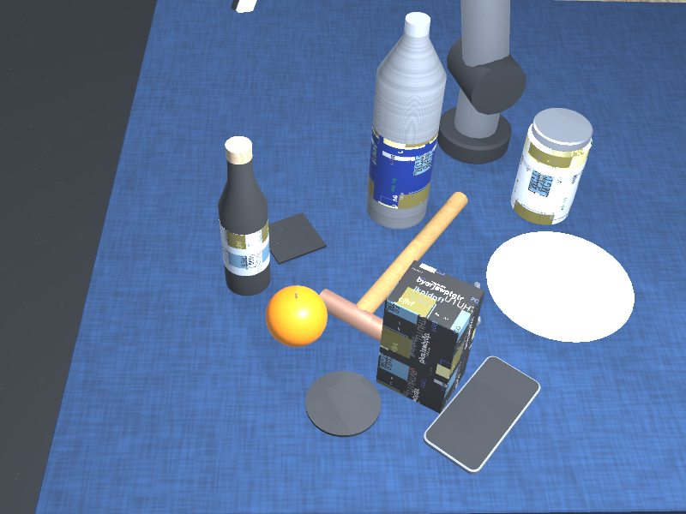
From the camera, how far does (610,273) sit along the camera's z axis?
1.11m

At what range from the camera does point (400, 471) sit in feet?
3.02

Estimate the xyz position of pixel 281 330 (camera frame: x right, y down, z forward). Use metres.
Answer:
(-0.073, 0.088, 0.987)

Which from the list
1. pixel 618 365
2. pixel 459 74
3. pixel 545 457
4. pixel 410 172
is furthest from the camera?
pixel 459 74

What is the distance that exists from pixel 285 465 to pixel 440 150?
59.6 centimetres

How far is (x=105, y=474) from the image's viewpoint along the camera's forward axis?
0.90 m

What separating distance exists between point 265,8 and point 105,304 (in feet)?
2.46

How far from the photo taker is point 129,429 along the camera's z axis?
0.94 meters

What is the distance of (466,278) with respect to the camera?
1.12 metres

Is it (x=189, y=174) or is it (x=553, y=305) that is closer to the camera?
(x=553, y=305)

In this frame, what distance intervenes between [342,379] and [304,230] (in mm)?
258

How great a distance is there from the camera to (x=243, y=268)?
104.4 centimetres

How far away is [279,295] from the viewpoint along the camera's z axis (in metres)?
1.00

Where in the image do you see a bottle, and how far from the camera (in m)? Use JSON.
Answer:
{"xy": [243, 223], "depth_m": 0.985}

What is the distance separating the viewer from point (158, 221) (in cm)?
117.2

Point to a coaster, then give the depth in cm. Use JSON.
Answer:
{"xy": [343, 403], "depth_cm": 97.2}

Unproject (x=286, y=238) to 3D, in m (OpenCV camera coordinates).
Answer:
(-0.079, -0.026, 1.153)

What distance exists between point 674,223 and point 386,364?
1.736 feet

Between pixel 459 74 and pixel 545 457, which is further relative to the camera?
pixel 459 74
